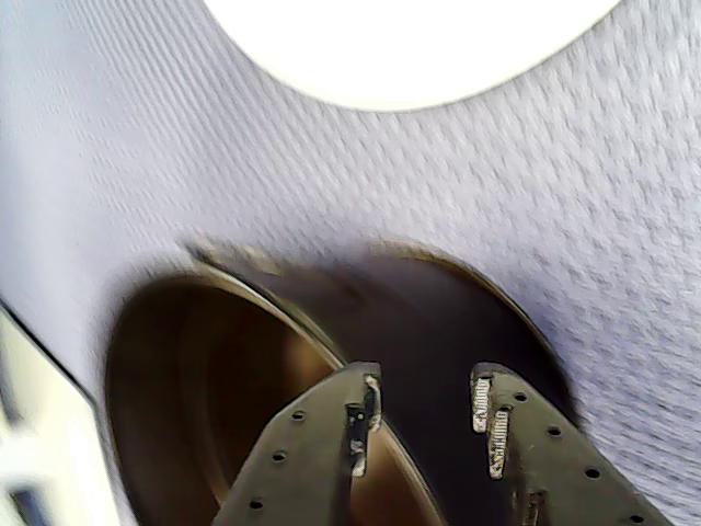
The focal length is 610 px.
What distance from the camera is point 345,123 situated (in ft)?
0.668

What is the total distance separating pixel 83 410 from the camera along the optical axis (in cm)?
39.5

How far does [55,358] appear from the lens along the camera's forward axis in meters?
0.406

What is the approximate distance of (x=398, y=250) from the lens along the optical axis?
20.8 cm

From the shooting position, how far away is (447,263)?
7.83 inches

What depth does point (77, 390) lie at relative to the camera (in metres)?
0.394
